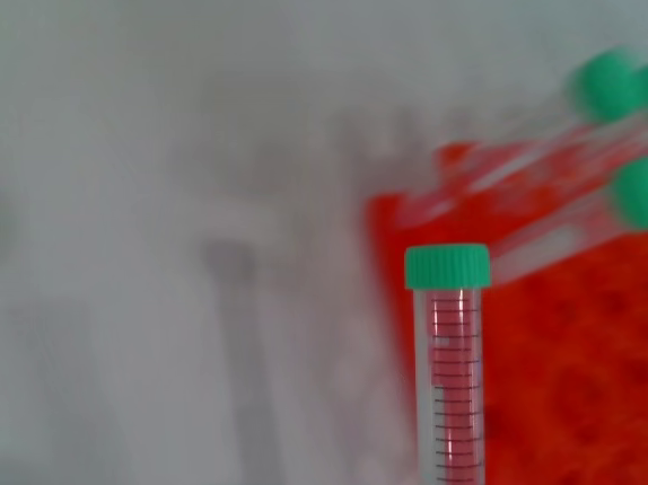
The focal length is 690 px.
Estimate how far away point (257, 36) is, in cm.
32.0
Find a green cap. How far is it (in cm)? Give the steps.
Pixel: (606, 91)
Edges: (593, 57), (620, 119)
Size in the image = √((620 - 593)² + (119 - 57)²) = 68 px
True size ≈ 2.3 cm
Distance from the camera = focal length · true size / size in the image = 690 · 2.3 / 68 = 23.3 cm
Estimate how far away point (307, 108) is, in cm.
32.1
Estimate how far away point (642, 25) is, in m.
0.52
